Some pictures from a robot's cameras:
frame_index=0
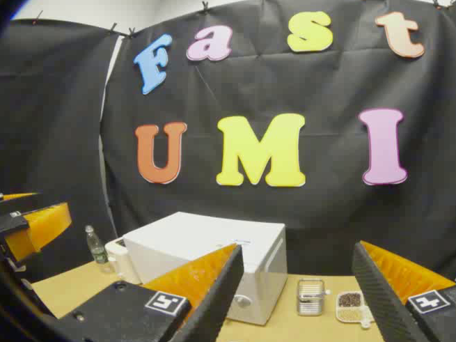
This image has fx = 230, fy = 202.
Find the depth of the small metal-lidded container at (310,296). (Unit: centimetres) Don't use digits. Fifty-one centimetres
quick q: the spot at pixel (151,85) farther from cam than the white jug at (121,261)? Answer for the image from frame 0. Yes
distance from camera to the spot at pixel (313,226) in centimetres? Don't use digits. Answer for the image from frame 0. Seventy-five centimetres
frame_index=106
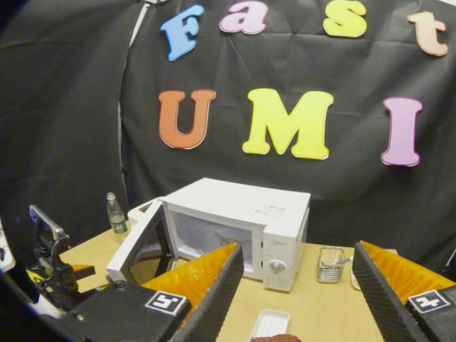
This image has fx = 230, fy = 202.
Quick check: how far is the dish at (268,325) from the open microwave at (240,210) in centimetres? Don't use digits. Thirty-six centimetres
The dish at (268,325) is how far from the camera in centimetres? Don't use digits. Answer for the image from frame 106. Forty-one centimetres
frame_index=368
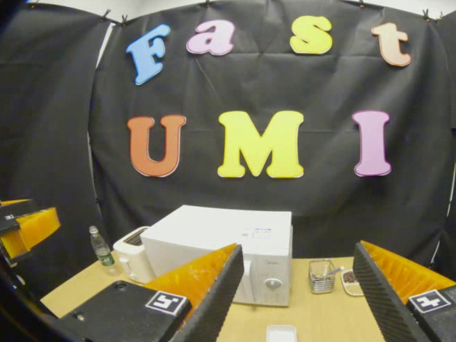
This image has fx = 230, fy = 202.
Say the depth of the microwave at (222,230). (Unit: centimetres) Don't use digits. Sixty-two centimetres
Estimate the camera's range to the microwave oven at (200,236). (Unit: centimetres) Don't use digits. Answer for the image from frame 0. Sixty-one centimetres
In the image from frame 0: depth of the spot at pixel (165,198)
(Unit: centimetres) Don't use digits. One hundred three centimetres
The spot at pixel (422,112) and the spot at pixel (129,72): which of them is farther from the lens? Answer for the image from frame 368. The spot at pixel (129,72)
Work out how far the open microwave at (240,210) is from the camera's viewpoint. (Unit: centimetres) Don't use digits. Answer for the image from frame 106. Fifty-nine centimetres
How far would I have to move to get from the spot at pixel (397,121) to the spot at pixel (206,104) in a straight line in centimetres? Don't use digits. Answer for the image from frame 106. Eighty centimetres
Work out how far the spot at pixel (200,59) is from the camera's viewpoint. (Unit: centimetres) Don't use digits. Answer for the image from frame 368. Eighty-seven centimetres
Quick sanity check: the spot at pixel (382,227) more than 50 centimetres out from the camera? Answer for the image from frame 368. Yes
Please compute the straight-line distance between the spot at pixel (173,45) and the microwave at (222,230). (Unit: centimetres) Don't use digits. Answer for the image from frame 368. Ninety-three centimetres
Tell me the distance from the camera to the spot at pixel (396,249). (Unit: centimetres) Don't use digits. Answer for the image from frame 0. Sixty-one centimetres
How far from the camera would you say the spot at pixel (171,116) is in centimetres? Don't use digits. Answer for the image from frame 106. One hundred three centimetres
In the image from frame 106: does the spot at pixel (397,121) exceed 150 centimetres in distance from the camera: No
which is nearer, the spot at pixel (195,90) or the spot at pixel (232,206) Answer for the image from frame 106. The spot at pixel (232,206)
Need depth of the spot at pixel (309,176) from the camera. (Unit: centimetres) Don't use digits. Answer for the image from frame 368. Eighty-three centimetres
